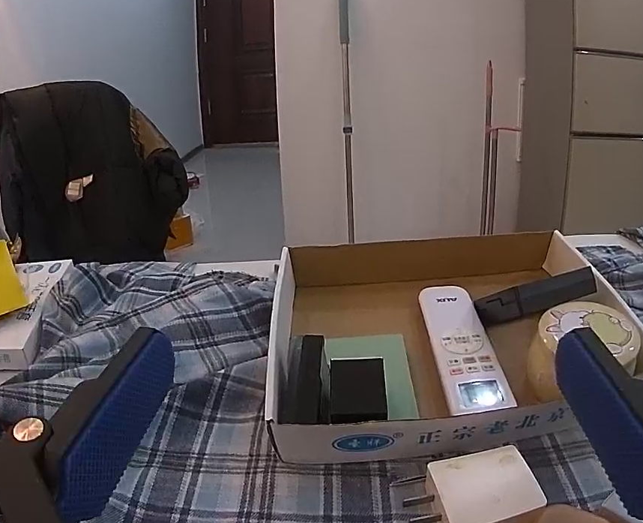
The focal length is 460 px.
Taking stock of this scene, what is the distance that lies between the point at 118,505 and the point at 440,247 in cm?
30.7

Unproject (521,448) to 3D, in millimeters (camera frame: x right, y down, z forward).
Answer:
(112, 113, 236)

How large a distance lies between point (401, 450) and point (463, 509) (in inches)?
2.24

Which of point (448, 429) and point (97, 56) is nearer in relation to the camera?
point (448, 429)

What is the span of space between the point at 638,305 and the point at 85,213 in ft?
4.63

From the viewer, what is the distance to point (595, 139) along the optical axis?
115.4 cm

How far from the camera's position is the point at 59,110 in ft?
3.99

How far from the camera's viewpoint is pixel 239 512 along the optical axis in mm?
213

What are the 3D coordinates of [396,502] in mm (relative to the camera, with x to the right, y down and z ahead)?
(36, 127, 215)

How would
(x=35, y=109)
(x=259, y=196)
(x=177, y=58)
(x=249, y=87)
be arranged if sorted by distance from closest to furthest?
(x=35, y=109)
(x=259, y=196)
(x=177, y=58)
(x=249, y=87)

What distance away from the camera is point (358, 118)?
5.422 feet

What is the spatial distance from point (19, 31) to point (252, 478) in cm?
226.1

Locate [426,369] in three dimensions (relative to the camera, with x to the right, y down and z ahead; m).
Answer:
(0.068, 0.074, 0.299)

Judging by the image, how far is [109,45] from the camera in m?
2.47

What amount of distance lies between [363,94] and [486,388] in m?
1.52

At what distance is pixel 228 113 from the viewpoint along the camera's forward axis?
4.26 meters

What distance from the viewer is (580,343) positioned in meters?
0.10

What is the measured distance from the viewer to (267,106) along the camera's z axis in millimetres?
4184

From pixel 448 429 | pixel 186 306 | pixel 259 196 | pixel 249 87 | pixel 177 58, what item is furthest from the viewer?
pixel 249 87

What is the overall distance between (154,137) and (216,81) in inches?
121.10

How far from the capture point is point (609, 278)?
37.4cm

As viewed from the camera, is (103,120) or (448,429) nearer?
(448,429)

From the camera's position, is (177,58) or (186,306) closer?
(186,306)
